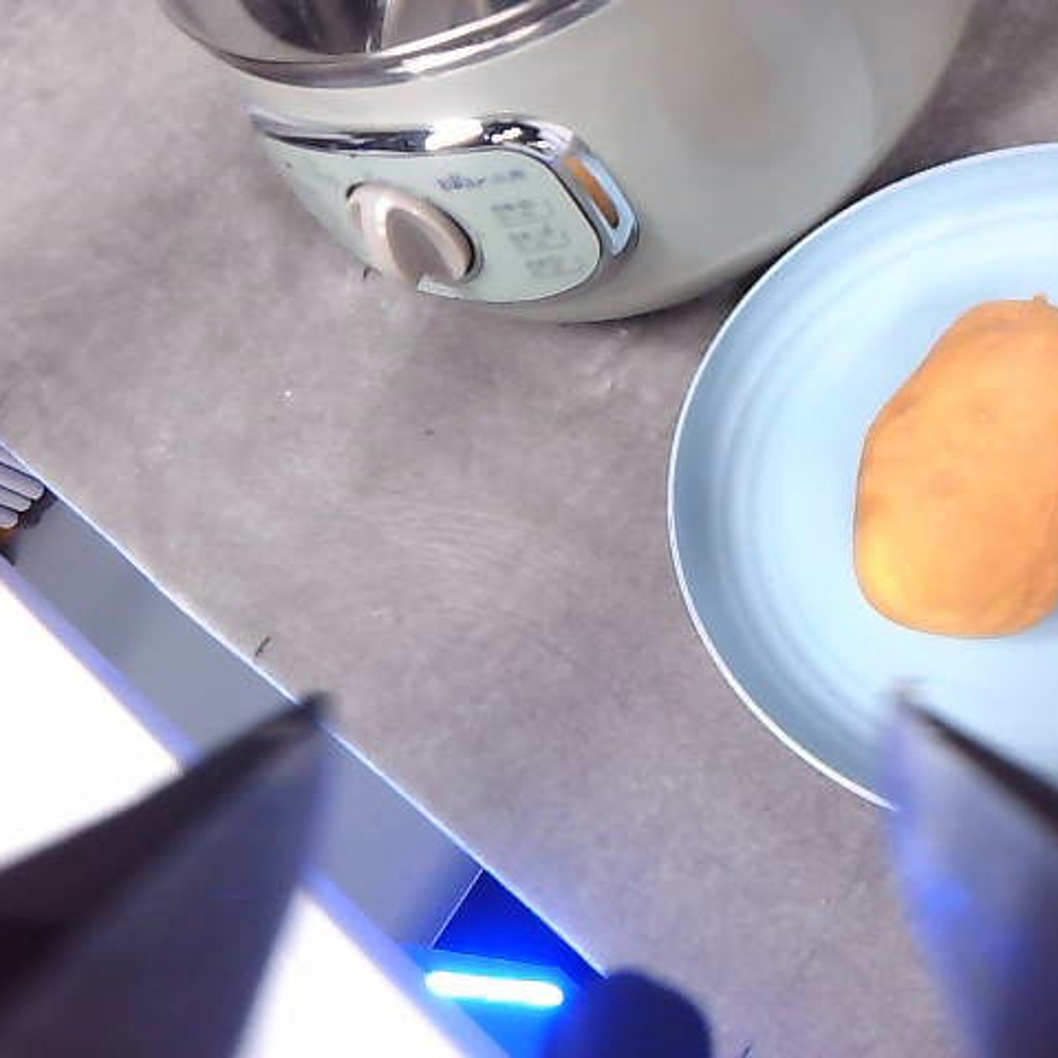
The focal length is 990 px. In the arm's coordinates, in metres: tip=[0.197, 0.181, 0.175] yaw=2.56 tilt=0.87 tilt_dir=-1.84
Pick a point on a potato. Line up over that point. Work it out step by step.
Potato: pixel (992, 479)
Going straight down, the gripper lands at: (805, 861)
Gap right in the picture: about 0.060 m
Gap up in the picture: about 0.076 m
Picture right, in the arm's axes = (cos(yaw), sin(yaw)) = (cos(2.56), sin(2.56)) = (-0.836, 0.549)
Picture up, in the arm's axes = (-sin(yaw), cos(yaw)) = (-0.549, -0.836)
Move = gap right * picture right + gap up * picture up = 0.060 * (-0.836, 0.549) + 0.076 * (-0.549, -0.836) = (-0.092, -0.031) m
Target = tip + move = (0.197, 0.181) + (-0.092, -0.031) = (0.105, 0.150) m
Distance to move = sqrt((-0.092)^2 + (-0.031)^2) = 0.097 m
Lined up already (within 0.02 m)? 0.097 >= 0.02, so no
